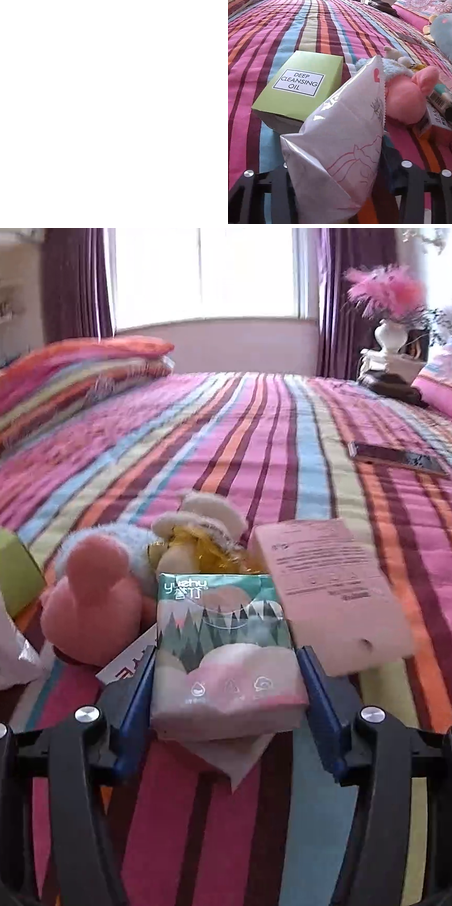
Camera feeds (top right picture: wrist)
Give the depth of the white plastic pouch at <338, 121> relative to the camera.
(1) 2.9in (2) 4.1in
(1)
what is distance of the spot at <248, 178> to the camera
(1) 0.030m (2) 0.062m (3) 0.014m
(2)
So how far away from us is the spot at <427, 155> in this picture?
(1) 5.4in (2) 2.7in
(1)
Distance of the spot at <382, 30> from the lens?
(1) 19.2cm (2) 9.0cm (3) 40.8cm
(3)
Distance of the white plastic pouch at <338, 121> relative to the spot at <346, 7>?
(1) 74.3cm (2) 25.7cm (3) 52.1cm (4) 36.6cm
(1)
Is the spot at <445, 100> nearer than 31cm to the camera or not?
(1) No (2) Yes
(2)
